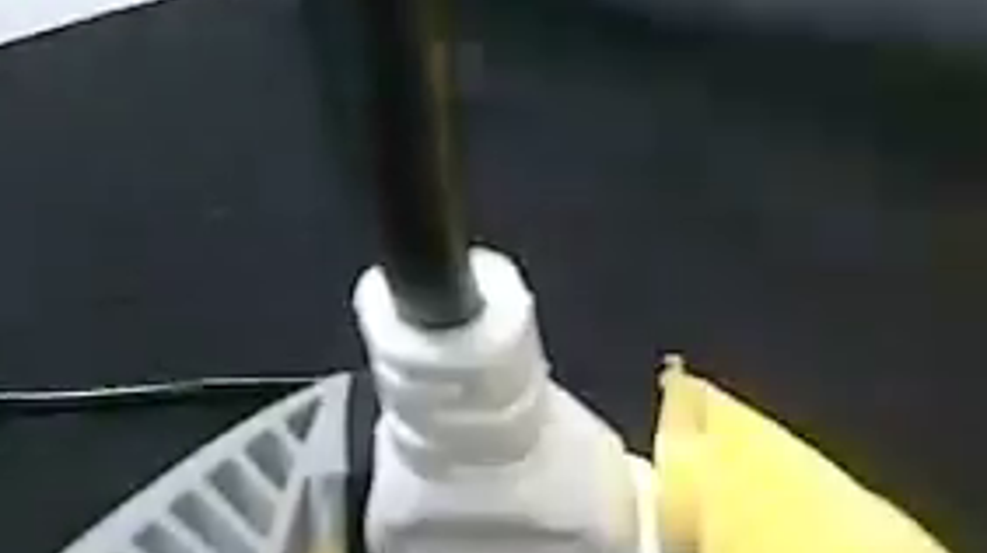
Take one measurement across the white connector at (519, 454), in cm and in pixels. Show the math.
Physical size ≈ 1.9 cm
Edges: (375, 460), (624, 450)
Size in pixels = √((624 - 375)² + (460 - 450)²) = 249 px
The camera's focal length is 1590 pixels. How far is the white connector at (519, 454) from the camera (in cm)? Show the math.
Distance = focal length × physical size / size in pixels = 1590 × 1.9 / 249 = 12.1 cm
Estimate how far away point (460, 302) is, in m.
0.11
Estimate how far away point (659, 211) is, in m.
0.45
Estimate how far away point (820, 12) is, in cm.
7.7
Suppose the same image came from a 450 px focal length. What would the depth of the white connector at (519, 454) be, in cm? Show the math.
Distance = focal length × physical size / size in pixels = 450 × 1.9 / 249 = 3.4 cm
